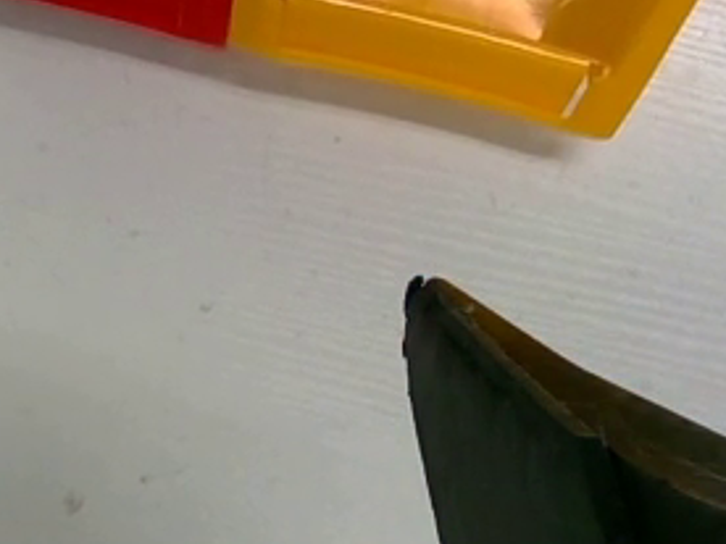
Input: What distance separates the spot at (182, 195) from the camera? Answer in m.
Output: 0.349 m.
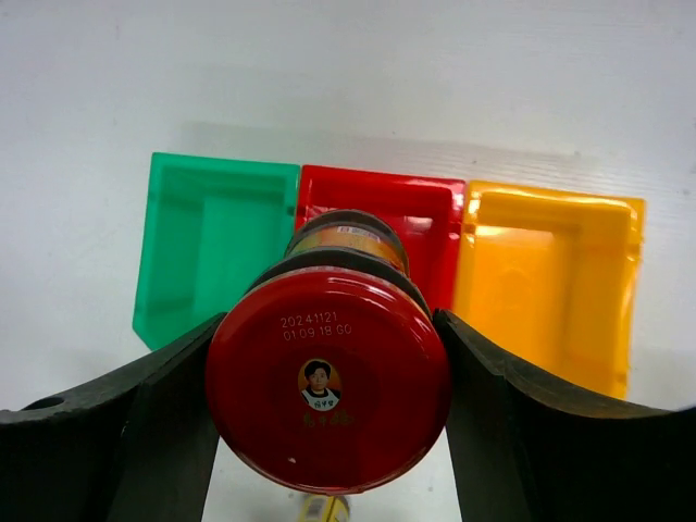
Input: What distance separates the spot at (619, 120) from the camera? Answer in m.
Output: 0.364 m.
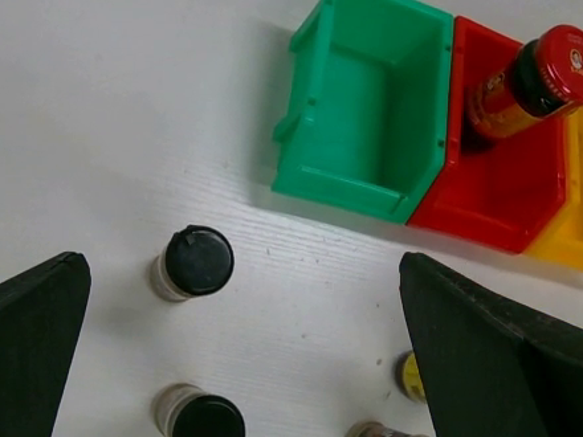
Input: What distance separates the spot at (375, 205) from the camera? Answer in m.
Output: 0.426 m.
